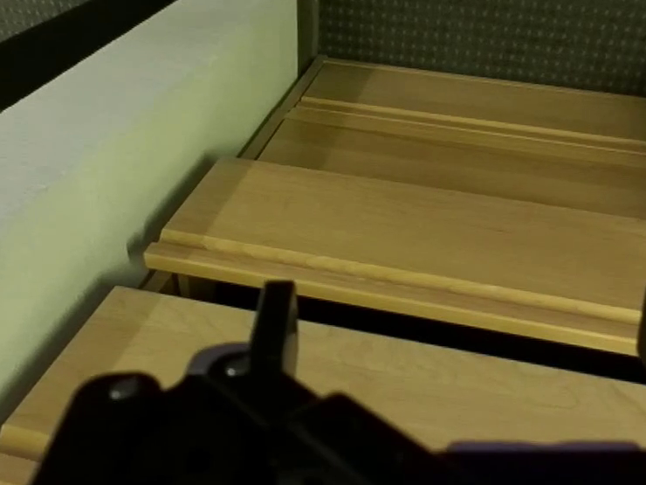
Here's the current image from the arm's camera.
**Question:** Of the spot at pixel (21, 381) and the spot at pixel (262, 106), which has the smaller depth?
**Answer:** spot at pixel (21, 381)

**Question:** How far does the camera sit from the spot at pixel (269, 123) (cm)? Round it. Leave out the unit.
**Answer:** 104

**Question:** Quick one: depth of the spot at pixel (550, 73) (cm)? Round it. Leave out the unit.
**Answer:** 116

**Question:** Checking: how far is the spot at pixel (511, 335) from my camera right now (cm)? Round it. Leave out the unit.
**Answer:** 58

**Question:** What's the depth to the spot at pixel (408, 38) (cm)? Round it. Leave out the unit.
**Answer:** 119

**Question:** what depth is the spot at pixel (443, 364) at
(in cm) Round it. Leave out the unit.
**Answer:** 53

